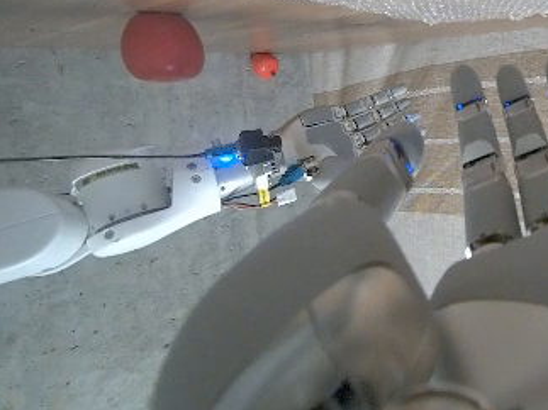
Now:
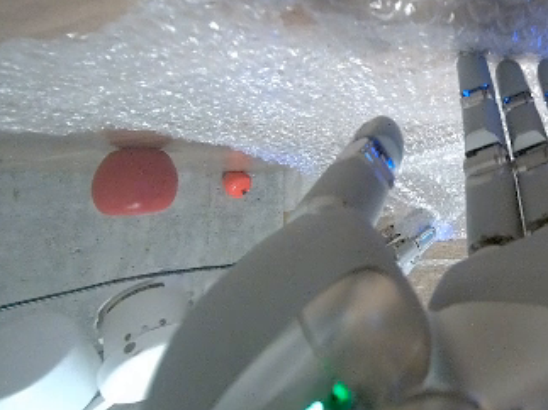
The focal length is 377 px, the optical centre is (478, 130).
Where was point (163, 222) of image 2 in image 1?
[202, 100]
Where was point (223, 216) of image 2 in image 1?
[256, 96]
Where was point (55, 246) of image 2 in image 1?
[108, 119]
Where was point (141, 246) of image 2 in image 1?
[185, 122]
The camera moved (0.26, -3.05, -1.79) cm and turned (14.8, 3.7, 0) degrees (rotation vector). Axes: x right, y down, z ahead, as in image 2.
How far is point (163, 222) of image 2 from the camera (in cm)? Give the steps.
In image 1: (202, 100)
Lens distortion: small, but non-square pixels can throw off triangulation
Estimated depth ≈ 82.3 cm
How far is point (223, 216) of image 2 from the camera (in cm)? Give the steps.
In image 1: (256, 96)
Lens distortion: small, but non-square pixels can throw off triangulation
Estimated depth ≈ 92.9 cm
